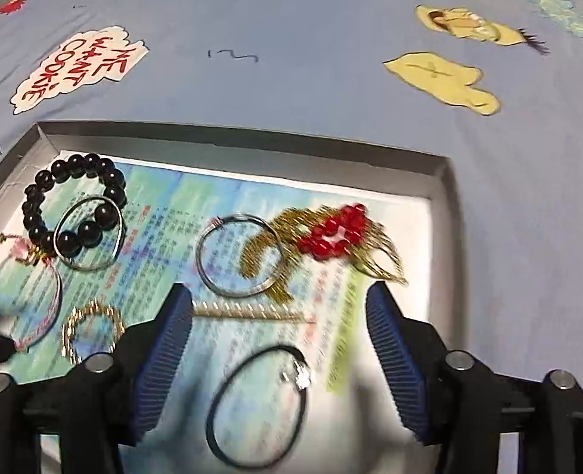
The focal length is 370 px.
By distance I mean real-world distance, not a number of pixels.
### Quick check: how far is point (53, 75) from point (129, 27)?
Looks like 10.8 centimeters.

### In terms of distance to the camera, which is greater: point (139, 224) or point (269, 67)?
Farther: point (269, 67)

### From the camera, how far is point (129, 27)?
Somewhere near 34.9 centimeters.

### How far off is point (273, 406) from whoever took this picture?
Estimated at 15.0 centimeters.

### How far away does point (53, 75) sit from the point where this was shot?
Roughly 30.6 centimeters from the viewpoint.

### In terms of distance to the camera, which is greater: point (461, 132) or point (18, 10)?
I think point (18, 10).

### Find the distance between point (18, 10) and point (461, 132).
Somewhere around 70.2 centimeters.

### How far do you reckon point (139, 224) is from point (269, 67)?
I get 17.1 centimeters.

